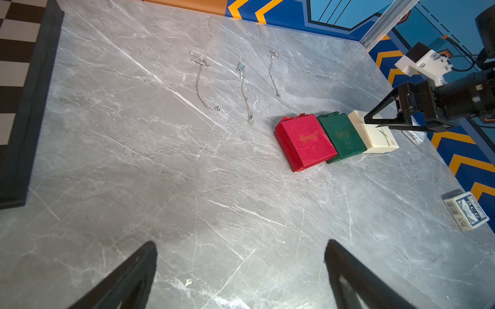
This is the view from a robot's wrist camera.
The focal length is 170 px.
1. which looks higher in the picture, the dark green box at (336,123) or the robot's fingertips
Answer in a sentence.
In the picture, the dark green box at (336,123) appears higher than the robot's fingertips.
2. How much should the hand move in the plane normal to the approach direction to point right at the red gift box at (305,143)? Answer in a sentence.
To center the red gift box at (305,143) on the tool axis, the gripper moves 110 mm right and 37 mm down.
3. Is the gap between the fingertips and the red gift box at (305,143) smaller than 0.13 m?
no
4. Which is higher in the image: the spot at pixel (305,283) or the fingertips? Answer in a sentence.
The fingertips are higher in the image.
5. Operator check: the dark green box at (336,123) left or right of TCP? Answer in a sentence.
The dark green box at (336,123) lies to the gripper's right.
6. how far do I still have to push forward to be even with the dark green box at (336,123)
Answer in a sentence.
To be level with the dark green box at (336,123), the gripper must still advance 273 mm.
